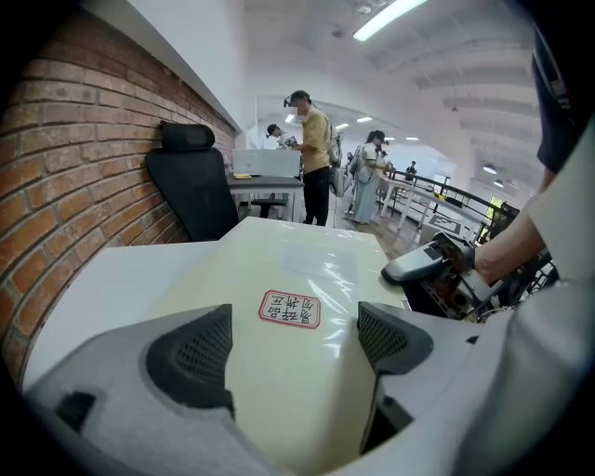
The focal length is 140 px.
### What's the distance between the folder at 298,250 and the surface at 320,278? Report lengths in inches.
around 1.4 inches

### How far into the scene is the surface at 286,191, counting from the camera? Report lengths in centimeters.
around 102.1 centimeters

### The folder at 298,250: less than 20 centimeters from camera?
yes

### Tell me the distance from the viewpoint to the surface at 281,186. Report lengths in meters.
around 0.989 meters

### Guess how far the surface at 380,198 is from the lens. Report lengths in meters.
around 3.055 meters

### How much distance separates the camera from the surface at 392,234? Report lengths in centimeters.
around 207.3 centimeters

